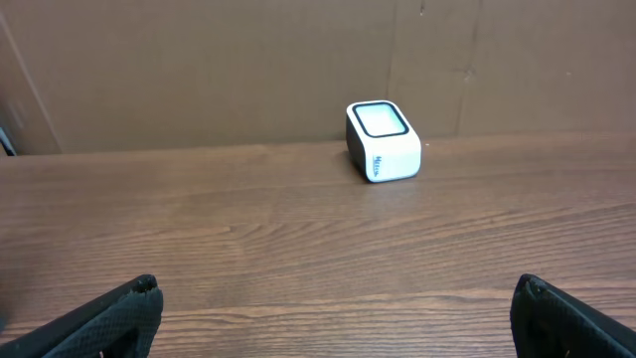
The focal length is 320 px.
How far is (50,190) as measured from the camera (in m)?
0.48

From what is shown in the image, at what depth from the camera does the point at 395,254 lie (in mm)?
349

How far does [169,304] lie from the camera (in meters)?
0.30

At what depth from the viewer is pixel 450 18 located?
0.53 metres

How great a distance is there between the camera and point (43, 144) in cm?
62.8

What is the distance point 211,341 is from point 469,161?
0.47 metres

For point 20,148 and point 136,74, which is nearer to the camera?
point 136,74

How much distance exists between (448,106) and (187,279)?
0.53 meters

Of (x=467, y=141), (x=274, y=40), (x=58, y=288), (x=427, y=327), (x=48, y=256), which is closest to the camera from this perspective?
(x=427, y=327)

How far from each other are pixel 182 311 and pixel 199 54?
1.419 ft

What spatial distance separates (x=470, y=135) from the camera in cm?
63.3

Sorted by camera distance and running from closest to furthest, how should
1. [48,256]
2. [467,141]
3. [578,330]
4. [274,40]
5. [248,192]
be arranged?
[578,330]
[48,256]
[248,192]
[274,40]
[467,141]

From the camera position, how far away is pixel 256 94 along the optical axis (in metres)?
0.59

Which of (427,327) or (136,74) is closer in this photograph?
(427,327)

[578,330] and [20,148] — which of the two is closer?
[578,330]

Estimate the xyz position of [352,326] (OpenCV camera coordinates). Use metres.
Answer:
(0.028, 0.124, 0.273)

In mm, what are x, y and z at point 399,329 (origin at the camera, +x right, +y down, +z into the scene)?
(67, 125, 270)

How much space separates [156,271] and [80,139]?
0.45 metres

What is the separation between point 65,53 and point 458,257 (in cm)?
68.6

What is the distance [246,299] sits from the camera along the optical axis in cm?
29.9

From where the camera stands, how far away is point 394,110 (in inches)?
20.29

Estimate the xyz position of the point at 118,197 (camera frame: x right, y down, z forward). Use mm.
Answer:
(-288, 25, 460)

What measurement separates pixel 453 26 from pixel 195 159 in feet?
1.63
